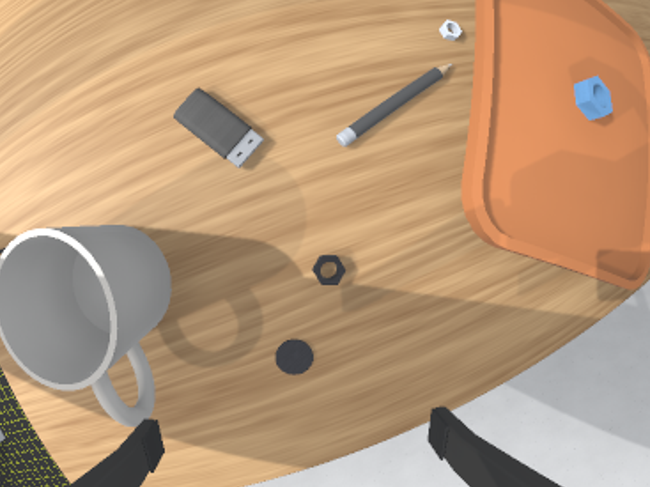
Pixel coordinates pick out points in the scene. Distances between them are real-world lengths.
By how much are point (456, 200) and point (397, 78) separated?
0.09 m

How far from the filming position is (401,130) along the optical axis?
0.20 m

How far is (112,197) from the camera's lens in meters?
0.18

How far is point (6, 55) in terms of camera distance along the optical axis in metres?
0.16

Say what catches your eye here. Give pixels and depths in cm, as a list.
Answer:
- plug [218, 126]: 17.9 cm
- pen [390, 105]: 19.3 cm
- coin [294, 356]: 20.1 cm
- nut [335, 277]: 19.6 cm
- tray [542, 126]: 21.6 cm
- mug [73, 312]: 16.9 cm

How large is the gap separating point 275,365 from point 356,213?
0.10 m

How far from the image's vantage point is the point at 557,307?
230mm

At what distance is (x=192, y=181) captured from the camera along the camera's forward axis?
0.618 feet

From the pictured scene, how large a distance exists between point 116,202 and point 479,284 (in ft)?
0.78

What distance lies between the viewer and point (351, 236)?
0.667ft

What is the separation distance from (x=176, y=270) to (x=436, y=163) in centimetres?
17.1

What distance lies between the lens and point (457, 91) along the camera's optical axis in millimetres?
208

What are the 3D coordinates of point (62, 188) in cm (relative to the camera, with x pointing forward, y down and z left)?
(17.6, -3.9, 16.5)

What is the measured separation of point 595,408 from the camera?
16.49 inches

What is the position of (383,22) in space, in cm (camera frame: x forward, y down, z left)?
(19.8, -14.7, -4.1)
